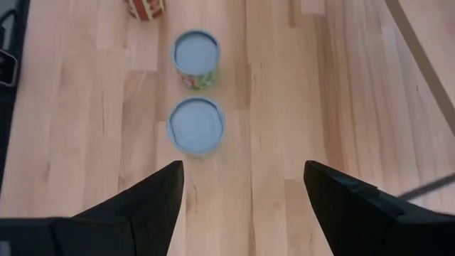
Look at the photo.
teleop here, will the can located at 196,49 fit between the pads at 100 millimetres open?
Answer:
yes
